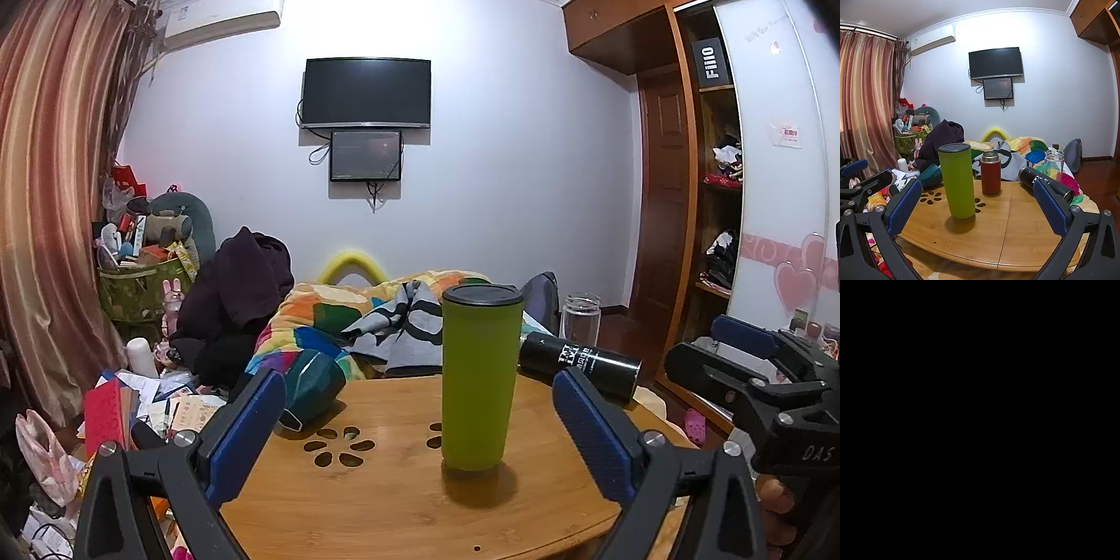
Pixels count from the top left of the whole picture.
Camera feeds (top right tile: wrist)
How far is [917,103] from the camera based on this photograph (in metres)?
2.12

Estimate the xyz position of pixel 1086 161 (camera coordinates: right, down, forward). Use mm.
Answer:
(1774, 350, 1655)

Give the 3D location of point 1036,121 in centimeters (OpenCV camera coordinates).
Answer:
(79.1, -26.8, 175.2)

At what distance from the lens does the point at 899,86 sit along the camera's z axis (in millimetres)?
1958

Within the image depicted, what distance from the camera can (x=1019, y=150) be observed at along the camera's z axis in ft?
3.40

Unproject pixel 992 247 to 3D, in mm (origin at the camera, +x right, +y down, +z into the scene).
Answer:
(26, 206, 195)

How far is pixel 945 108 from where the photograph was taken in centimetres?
202.8

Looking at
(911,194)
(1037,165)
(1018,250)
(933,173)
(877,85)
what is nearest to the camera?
(911,194)

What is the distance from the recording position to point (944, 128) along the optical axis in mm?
1168

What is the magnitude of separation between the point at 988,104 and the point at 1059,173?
1628mm

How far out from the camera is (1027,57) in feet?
5.04

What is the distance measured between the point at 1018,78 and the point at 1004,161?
1.43m

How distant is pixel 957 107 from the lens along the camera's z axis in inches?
77.94

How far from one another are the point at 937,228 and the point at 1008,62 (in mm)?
1895

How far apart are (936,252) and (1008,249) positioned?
140 mm

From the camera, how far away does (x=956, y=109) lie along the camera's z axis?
1.99 metres

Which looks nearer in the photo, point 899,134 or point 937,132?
point 937,132

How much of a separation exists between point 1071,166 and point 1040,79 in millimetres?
1252

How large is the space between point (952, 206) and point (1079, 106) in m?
2.08

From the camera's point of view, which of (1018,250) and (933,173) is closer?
(1018,250)

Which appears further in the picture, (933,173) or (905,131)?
(905,131)

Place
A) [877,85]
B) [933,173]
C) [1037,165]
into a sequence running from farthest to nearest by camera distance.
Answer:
[877,85], [1037,165], [933,173]

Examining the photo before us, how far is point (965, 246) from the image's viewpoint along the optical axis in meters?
0.20
